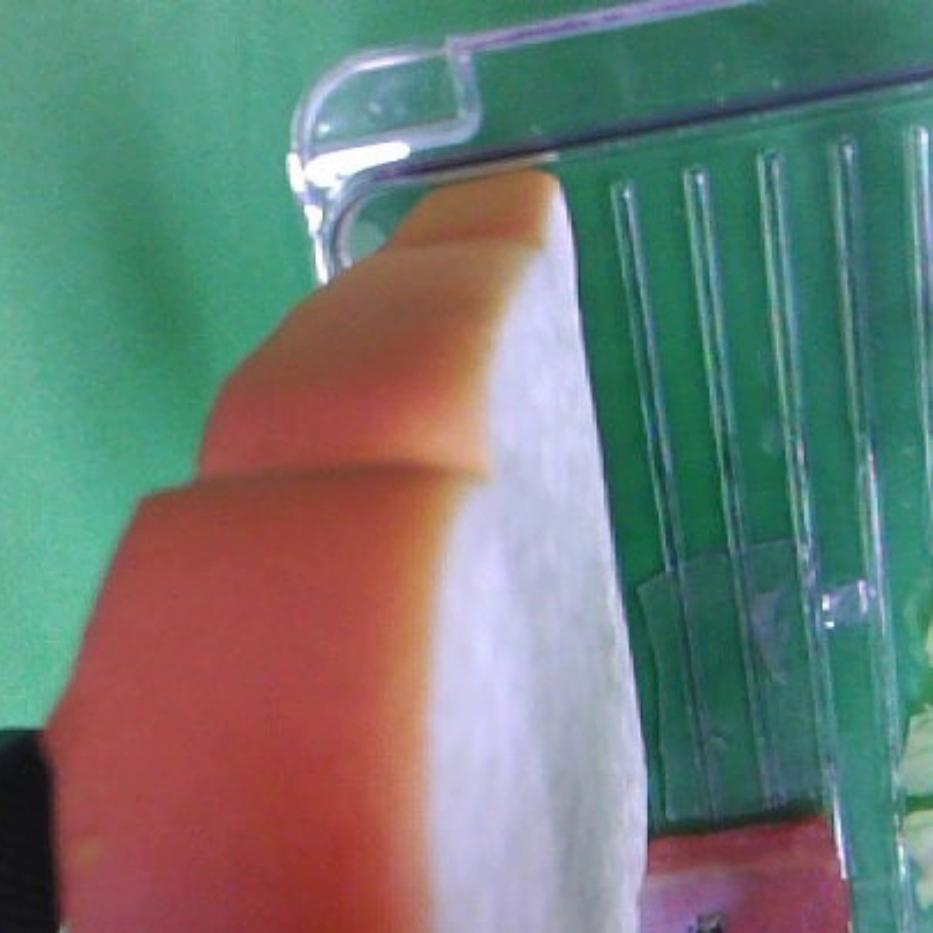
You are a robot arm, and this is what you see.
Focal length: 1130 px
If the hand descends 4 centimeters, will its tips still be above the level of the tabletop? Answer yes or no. yes
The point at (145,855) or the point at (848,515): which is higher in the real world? The point at (145,855) is higher.
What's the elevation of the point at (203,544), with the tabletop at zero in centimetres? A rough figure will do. It's 12 centimeters up.
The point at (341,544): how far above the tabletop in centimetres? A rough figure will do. Its height is 12 centimeters.
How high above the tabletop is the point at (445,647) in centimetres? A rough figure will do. Its height is 12 centimeters.
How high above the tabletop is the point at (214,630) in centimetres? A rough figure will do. It's 12 centimeters up.
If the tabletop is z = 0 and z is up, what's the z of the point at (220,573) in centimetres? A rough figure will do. Its height is 12 centimeters.
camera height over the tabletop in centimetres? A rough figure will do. It's 18 centimeters up.
